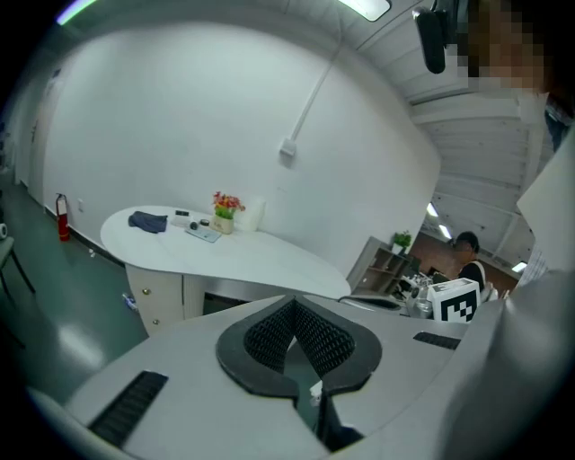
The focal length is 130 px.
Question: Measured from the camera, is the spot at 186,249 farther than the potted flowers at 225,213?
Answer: no

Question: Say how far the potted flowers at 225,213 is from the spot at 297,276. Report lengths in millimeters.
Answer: approx. 459 millimeters

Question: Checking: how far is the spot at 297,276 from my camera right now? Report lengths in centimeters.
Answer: approx. 58.0 centimeters

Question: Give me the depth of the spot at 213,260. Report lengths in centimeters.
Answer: approx. 43.4 centimeters

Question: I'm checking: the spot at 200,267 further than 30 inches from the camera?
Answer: no

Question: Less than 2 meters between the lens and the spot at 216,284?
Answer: yes

